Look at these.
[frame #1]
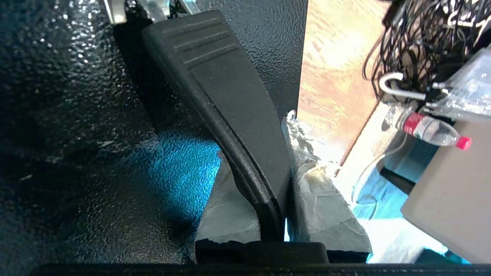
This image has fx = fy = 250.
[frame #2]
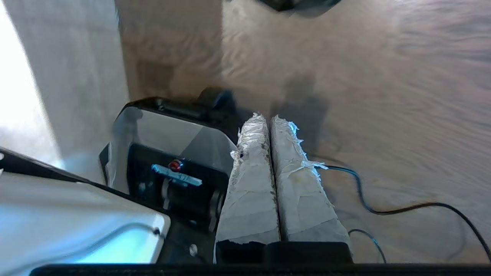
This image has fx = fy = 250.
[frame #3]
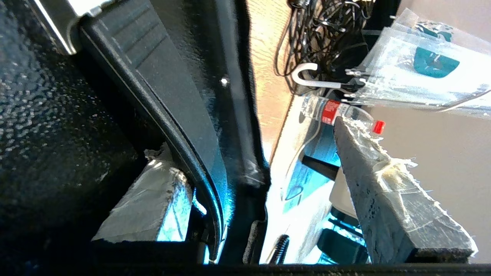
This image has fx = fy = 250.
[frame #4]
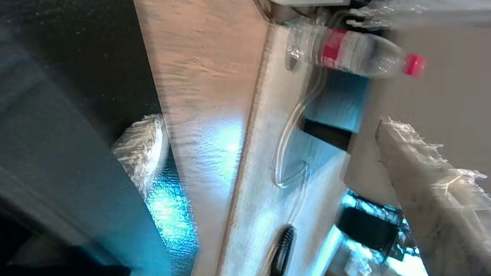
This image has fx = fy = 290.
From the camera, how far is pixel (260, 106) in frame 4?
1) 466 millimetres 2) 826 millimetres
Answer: 1) 466 millimetres
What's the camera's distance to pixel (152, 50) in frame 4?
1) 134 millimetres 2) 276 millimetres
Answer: 2) 276 millimetres
